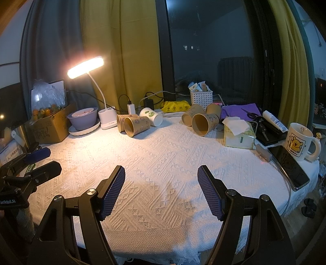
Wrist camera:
Of the spot at column 166, row 188 and the plate @ column 84, row 130, which sits deeper in the scene?
Answer: plate @ column 84, row 130
Of the white basket @ column 200, row 98 and the tissue pack @ column 239, row 136, which sits deeper in the scene?
Answer: white basket
Of the spot at column 245, row 158 and the lit desk lamp @ column 86, row 66, which sits deeper in the scene?
Answer: lit desk lamp @ column 86, row 66
